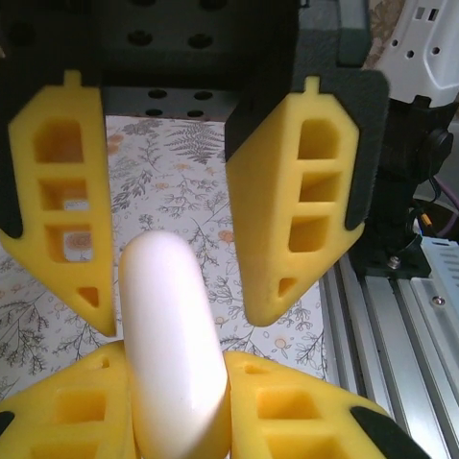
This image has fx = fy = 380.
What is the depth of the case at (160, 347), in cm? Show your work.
Actual size ~ 2.0 cm
Opposite edges: (126, 352), (219, 341)
Size in the image = sqrt((219 - 126)**2 + (352 - 341)**2) = 94 px
Distance from the camera = focal length * actual size / size in the image = 380 * 2.0 / 94 = 8.1 cm
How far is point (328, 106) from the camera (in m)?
0.089
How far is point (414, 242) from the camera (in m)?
0.385
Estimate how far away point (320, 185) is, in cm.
10.1
